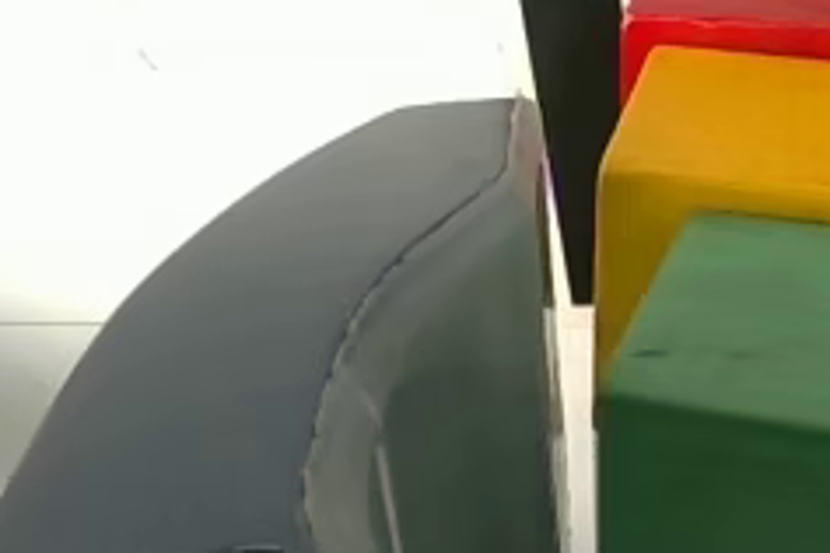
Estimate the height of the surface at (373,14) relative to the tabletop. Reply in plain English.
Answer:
Relative to the tabletop, the height of the surface at (373,14) is 0.0 inches.
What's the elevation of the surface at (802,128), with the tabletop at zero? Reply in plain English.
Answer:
The surface at (802,128) is 2.6 inches above the tabletop.
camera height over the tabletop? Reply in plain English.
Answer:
The lens's height over the tabletop is 8.8 inches.
